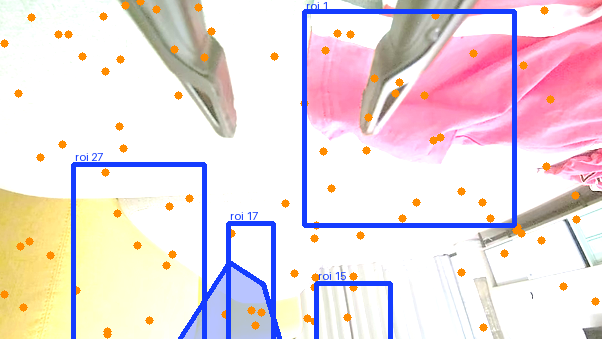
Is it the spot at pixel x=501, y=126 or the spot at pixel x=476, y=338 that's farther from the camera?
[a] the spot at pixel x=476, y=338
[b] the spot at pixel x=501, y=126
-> a
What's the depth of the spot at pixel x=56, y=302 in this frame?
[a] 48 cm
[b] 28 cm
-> a
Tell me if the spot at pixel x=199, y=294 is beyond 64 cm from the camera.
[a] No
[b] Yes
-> b
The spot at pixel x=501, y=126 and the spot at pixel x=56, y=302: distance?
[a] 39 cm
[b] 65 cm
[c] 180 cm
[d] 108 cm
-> b
